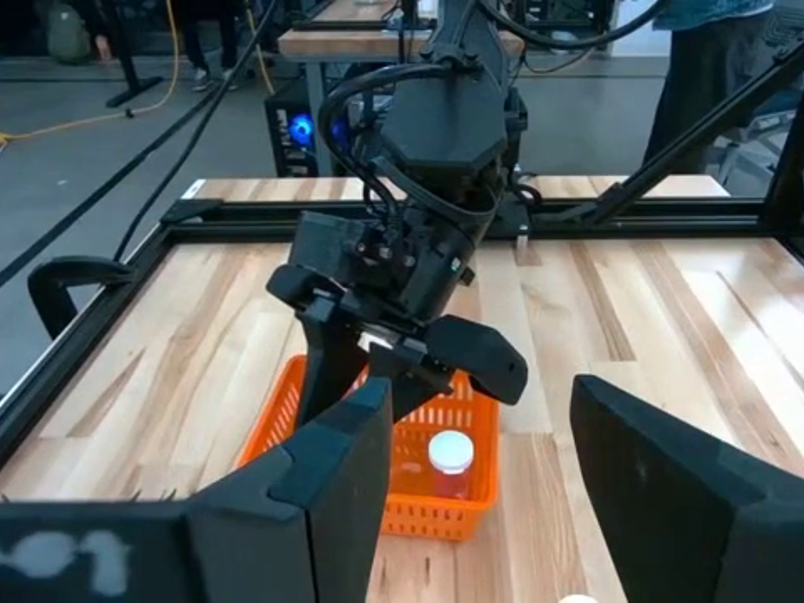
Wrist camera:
[request] I'd like to know the width of the white cap at 451,449.
[reply] 0.025m.
[request] Let me know the depth of the white cap at 451,449.
[reply] 0.318m.
